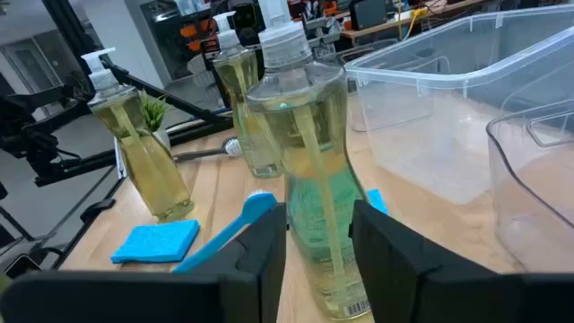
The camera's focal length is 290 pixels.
1. After turning this image 90 degrees to the right, is the white pump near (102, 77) in the top or bottom half?
top
2. If this photo were flipped left to right, which half would the bottle near (114, 104) appear in, right or left?
right
3. If the robot was trying to centre the bottle near (114, 104), did its aim overshoot to the left?
no
4. With the camera held level facing north, which way from centre lies the white pump, east or west?
west
